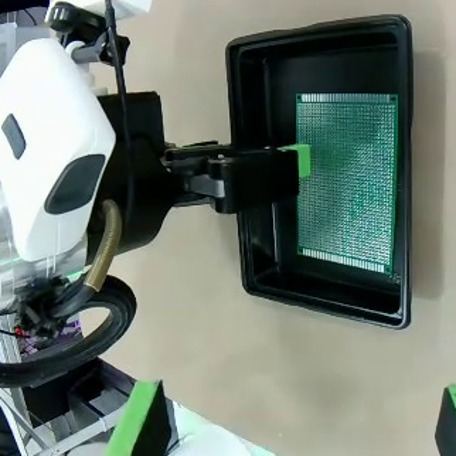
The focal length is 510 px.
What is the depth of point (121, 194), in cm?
23.6
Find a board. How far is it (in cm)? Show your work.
Pixel: (347, 181)
Opposite edges: (344, 94), (344, 265)
Size in the image = 265 - 94 = 171 px
Real size ≈ 12.0 cm
Depth = focal length · real size / size in the image = 510 · 12.0 / 171 = 35.8 cm
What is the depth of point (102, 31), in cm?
23.2
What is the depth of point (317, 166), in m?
0.35
